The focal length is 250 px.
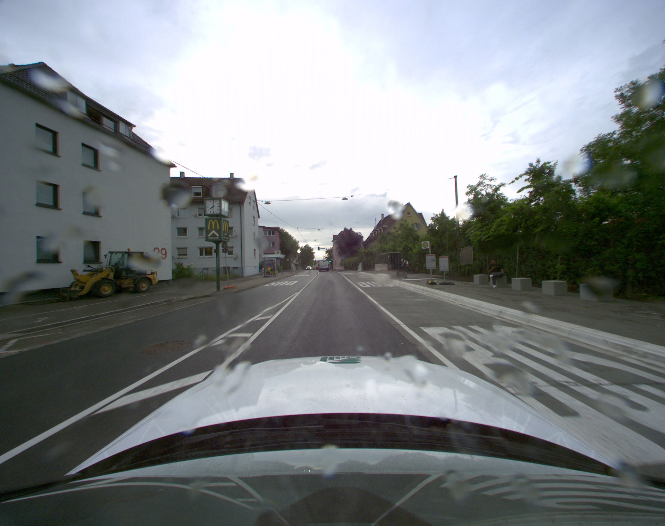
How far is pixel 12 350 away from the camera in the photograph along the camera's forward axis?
524cm

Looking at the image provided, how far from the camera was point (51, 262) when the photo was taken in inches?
513

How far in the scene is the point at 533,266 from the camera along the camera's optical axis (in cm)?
1212

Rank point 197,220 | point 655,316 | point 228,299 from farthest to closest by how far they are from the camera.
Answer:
point 197,220, point 228,299, point 655,316

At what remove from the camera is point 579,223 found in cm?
976

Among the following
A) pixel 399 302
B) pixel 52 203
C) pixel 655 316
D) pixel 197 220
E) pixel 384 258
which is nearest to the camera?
pixel 655 316

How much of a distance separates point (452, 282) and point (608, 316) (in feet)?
26.9

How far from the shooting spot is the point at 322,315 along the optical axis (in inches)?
298

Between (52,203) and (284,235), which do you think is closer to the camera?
(52,203)

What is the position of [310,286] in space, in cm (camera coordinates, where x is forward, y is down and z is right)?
(1699, 167, -182)

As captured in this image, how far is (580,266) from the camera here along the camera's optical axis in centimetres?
981

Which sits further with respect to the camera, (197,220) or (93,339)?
(197,220)

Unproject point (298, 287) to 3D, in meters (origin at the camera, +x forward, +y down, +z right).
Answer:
(16.37, 1.69, -2.53)

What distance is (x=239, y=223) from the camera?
33502 mm

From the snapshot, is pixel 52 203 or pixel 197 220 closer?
pixel 52 203

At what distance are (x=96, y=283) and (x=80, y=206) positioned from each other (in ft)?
15.7

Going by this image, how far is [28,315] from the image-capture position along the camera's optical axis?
30.8 ft

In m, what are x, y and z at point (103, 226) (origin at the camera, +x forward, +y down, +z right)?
(15.55, -2.19, -14.58)

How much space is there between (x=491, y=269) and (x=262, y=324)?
11.2m

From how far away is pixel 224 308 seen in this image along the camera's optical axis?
9337mm

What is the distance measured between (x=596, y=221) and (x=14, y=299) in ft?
83.0

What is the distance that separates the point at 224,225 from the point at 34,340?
30.6ft

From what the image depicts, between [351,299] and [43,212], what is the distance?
53.1ft
